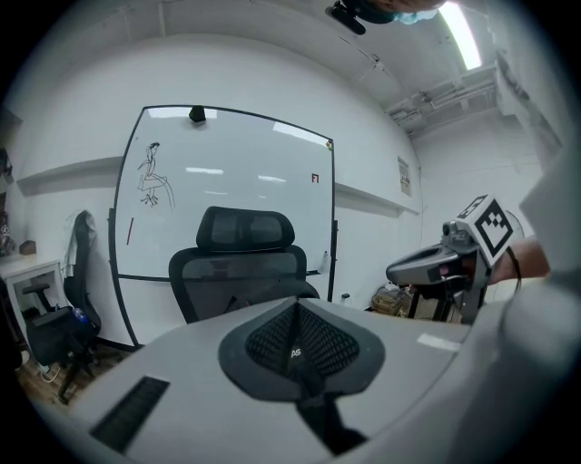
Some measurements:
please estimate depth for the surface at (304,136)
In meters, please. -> 0.741
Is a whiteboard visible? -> yep
